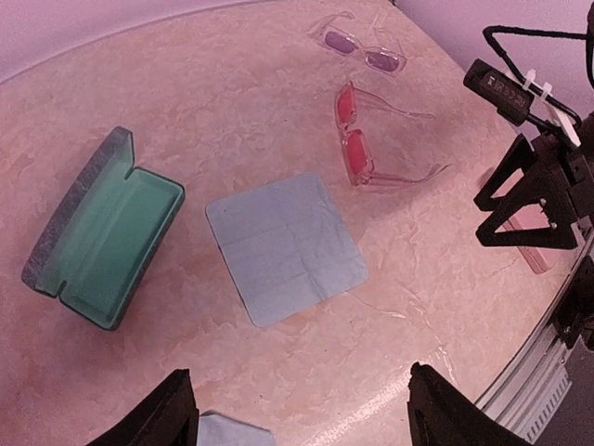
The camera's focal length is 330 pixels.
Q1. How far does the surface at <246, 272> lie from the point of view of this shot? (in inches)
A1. 12.4 in

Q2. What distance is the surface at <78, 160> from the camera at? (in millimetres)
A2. 320 mm

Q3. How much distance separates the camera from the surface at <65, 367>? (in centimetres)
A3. 23.5 cm

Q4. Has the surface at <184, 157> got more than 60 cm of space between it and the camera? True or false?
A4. false

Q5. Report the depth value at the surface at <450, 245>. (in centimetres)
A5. 38.1 cm

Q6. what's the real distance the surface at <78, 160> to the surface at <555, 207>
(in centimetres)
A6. 46.2 cm

